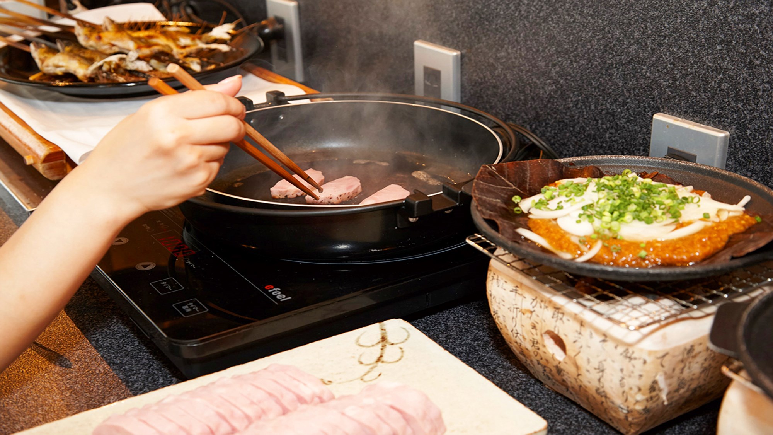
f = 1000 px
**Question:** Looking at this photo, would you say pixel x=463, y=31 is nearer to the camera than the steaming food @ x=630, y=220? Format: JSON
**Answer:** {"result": false}

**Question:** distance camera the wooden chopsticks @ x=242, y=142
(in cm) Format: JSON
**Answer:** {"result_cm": 76.7}

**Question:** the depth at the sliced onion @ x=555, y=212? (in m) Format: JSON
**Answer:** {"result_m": 0.713}

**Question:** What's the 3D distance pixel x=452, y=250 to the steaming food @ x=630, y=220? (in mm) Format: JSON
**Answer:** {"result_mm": 208}

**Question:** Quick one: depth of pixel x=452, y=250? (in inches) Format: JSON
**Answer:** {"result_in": 34.0}

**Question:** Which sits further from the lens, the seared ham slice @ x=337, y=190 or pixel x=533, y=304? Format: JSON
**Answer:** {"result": "seared ham slice @ x=337, y=190"}

